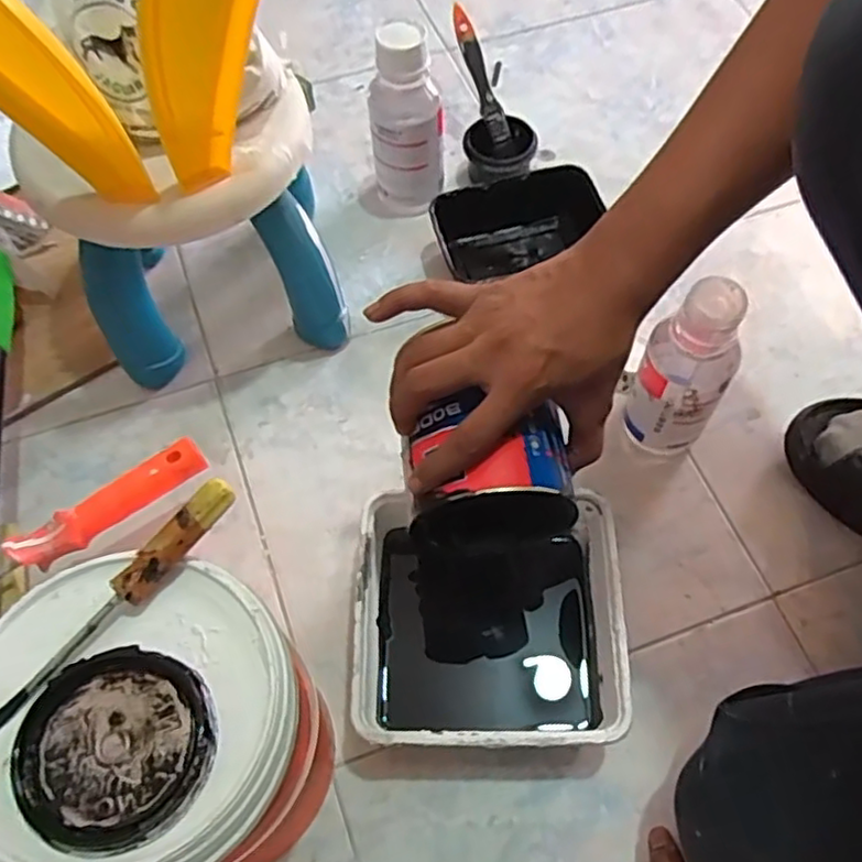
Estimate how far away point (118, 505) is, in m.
0.549
